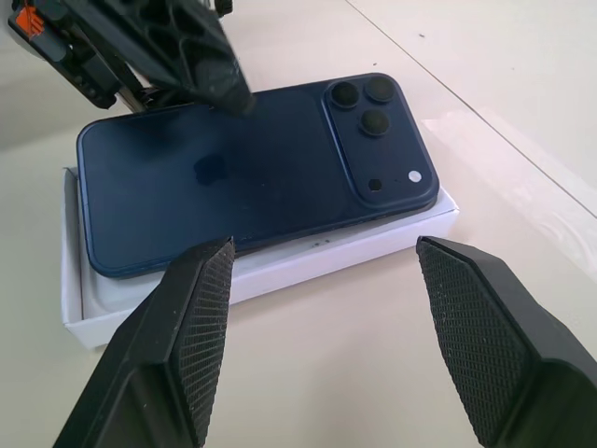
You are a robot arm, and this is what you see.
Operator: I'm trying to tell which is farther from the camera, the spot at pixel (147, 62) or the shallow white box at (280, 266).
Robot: shallow white box at (280, 266)
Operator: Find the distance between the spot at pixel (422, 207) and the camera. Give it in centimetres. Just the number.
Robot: 17.0
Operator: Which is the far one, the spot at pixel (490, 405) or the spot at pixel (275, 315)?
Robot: spot at pixel (275, 315)
